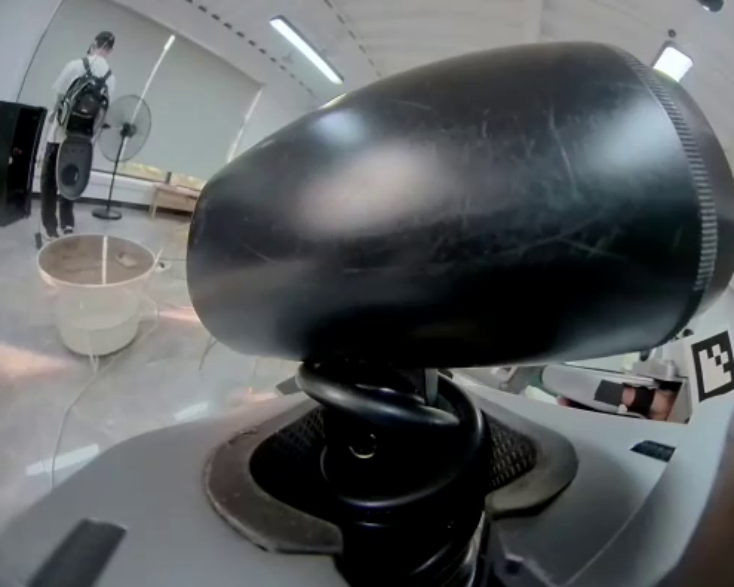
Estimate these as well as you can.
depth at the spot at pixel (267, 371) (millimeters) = 1285
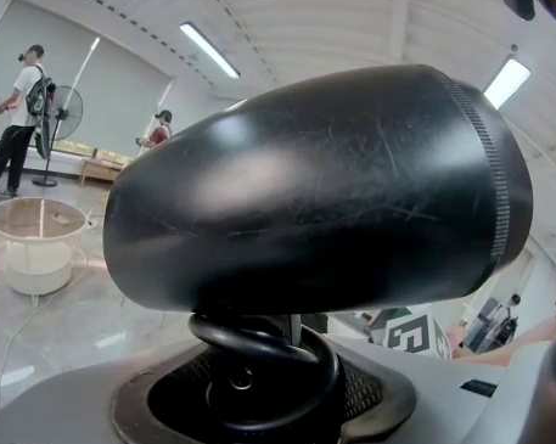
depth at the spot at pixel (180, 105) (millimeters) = 3522
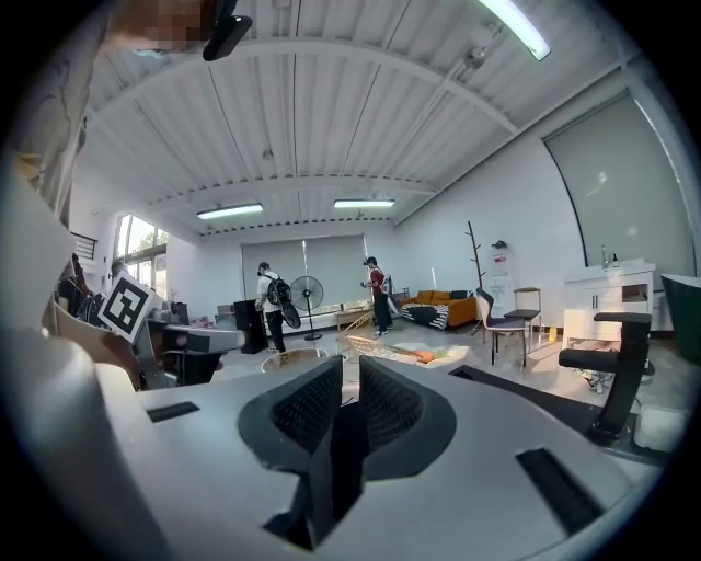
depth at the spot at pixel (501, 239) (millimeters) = 2045
